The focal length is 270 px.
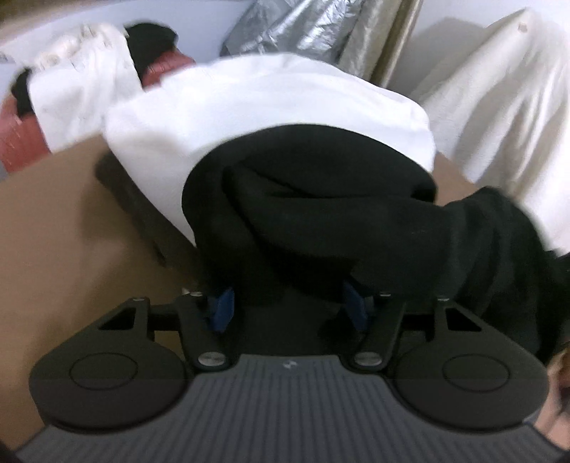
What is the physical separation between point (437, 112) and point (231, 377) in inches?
33.23

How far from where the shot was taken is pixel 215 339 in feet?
0.243

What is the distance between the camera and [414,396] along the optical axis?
1.89 inches

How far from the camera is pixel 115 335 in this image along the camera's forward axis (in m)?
0.065

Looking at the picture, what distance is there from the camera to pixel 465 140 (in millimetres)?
615

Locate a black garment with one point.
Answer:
(314,213)

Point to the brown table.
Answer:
(64, 232)

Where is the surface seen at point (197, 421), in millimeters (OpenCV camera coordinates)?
(-19, 38, 43)

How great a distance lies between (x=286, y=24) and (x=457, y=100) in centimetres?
58.9

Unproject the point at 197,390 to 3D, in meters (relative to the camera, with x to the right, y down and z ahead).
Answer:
(-0.021, 0.036, 0.052)

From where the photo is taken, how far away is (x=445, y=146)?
66.3 cm

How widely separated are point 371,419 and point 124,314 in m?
0.089

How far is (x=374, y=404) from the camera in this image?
48 mm

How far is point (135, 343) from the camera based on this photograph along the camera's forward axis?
2.52 inches

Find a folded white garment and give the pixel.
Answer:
(249, 106)

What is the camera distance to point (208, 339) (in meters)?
0.074

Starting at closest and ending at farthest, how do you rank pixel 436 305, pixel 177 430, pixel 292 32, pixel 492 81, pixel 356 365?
pixel 177 430 → pixel 356 365 → pixel 436 305 → pixel 492 81 → pixel 292 32

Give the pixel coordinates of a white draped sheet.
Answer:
(505, 106)

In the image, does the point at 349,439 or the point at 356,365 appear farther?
the point at 356,365

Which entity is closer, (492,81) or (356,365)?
(356,365)

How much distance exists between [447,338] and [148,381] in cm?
8.3
